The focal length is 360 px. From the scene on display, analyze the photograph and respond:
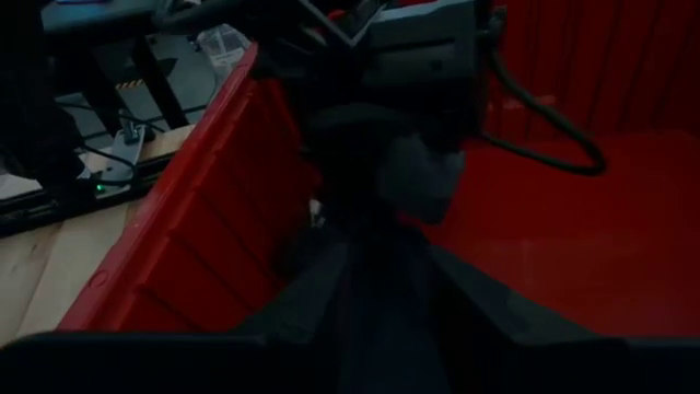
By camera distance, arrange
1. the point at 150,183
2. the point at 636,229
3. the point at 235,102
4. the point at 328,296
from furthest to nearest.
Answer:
the point at 150,183, the point at 636,229, the point at 235,102, the point at 328,296

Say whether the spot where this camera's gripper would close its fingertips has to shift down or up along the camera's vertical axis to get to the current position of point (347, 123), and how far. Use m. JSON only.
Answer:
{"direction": "up", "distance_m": 0.062}

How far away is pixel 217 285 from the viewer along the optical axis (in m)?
0.211

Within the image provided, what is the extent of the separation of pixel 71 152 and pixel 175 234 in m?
0.427

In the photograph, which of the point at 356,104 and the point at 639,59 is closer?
the point at 356,104

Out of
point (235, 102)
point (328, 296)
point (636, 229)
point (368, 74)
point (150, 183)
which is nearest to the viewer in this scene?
point (328, 296)

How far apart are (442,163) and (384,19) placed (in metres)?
0.093

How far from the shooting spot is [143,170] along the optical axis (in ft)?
1.836

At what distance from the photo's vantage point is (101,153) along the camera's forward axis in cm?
57.9

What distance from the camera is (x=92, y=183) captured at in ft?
1.720

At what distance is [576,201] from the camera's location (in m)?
0.363

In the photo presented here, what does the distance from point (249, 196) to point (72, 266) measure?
362mm

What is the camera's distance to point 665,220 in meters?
0.330

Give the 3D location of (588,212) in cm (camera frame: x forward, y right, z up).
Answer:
(35.1, 23.7, -1.4)

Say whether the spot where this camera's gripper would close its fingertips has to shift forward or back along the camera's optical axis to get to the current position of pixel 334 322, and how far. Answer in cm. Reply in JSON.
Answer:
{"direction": "back", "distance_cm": 2.9}

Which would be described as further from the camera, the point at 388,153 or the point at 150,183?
the point at 150,183

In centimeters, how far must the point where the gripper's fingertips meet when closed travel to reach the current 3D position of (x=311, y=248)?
14.9

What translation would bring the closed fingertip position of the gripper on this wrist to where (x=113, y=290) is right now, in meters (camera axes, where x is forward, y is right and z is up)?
(0.043, -0.113, -0.021)

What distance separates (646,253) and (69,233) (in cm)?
68.6

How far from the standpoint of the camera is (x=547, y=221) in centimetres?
35.3

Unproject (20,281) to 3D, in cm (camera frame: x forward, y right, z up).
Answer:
(44.4, -41.8, -10.5)

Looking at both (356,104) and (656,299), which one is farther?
(656,299)

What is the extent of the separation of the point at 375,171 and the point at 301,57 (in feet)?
0.280

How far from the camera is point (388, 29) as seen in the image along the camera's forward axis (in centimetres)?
18.4

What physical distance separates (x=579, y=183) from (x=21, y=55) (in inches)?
22.78

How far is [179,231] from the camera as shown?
18.6 cm

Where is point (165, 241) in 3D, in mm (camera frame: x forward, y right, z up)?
(179, -94, -22)
